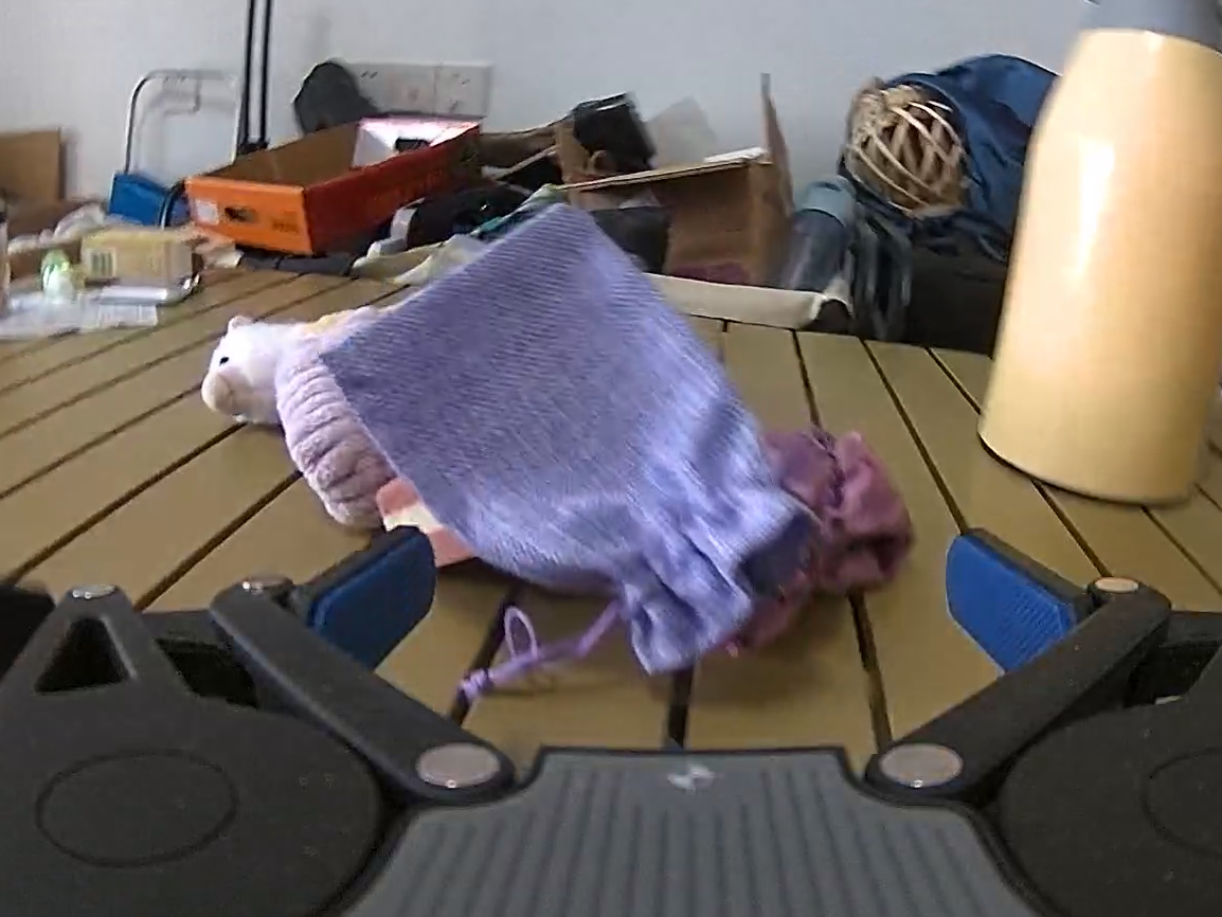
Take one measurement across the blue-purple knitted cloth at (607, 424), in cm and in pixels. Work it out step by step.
Real size ≈ 8.7 cm
Edges: (469, 543), (702, 343)
Size in pixels = sqrt((702 - 469)^2 + (543 - 343)^2) = 307 px
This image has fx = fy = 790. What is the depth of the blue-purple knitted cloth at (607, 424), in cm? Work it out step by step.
Depth = focal length * real size / size in pixels = 790 * 8.7 / 307 = 22.4 cm
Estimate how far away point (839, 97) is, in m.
1.18
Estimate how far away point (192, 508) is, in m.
0.27
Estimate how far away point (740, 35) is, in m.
1.17
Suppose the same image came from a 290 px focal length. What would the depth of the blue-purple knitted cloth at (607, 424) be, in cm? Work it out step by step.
Depth = focal length * real size / size in pixels = 290 * 8.7 / 307 = 8.2 cm
